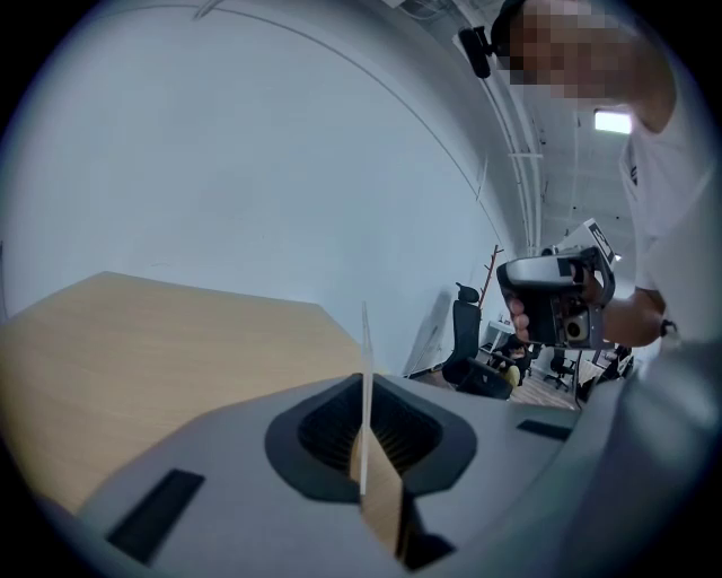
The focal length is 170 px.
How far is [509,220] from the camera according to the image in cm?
241.9

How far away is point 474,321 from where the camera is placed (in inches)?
56.79

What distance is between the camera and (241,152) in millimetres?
470

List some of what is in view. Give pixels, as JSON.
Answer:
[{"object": "card", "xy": [364, 340]}]

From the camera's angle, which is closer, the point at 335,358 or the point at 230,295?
the point at 335,358

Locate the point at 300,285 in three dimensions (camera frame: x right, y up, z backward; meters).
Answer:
(-0.288, 0.023, -0.777)

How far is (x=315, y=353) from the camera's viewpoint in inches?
16.68

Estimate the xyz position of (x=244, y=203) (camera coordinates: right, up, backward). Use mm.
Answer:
(-458, 337, -546)

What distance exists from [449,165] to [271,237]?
4.801ft

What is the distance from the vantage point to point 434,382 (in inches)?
70.28

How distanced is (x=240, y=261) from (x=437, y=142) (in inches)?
59.87

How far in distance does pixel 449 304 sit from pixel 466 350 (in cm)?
55.8

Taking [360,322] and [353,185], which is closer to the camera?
[353,185]

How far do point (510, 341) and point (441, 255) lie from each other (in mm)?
1474

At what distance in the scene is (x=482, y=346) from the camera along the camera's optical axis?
3588mm

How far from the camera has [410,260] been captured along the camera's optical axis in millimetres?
1159

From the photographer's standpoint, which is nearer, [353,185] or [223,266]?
[223,266]

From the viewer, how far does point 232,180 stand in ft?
1.611
